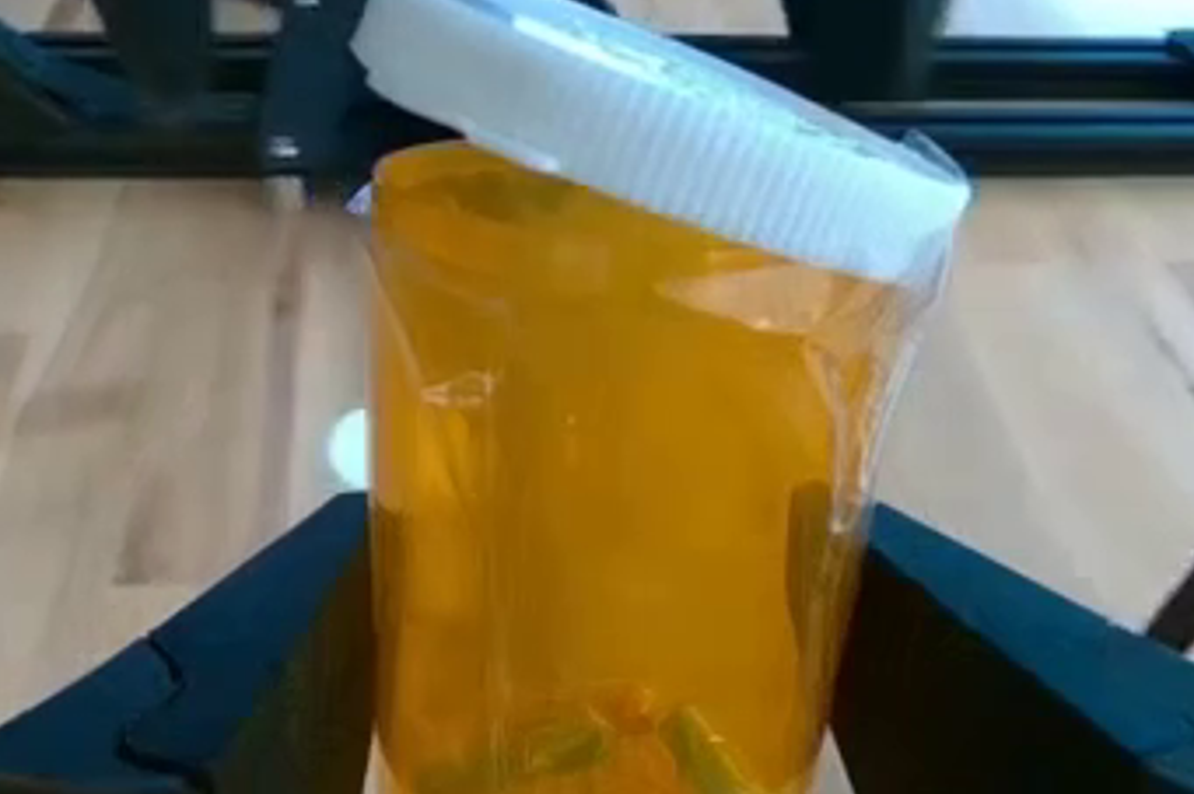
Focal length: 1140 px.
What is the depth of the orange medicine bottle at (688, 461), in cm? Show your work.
Actual size ≈ 3.8 cm
Endpoints: (372, 461), (873, 461)
Size in pixels = 873 - 372 = 501 px
Distance = focal length · actual size / size in pixels = 1140 · 3.8 / 501 = 8.6 cm
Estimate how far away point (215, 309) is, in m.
0.374
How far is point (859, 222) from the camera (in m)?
0.077
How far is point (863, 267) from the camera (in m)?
0.078
